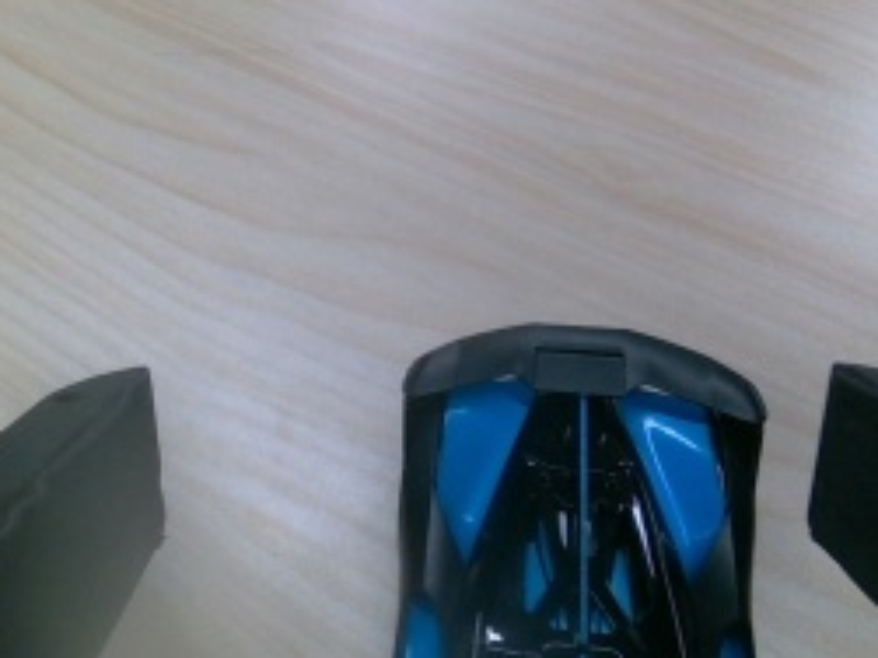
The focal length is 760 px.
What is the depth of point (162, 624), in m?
0.159
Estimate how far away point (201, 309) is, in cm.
19.5
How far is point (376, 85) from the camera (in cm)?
23.0
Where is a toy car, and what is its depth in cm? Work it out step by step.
Position in the image: (582, 432)
Endpoints: (402, 548), (748, 552)
Size in the image = sqrt((748 - 402)**2 + (552 - 548)**2) = 346 px
Real size ~ 6.2 cm
Distance from the camera = focal length * real size / size in the image = 760 * 6.2 / 346 = 13.6 cm
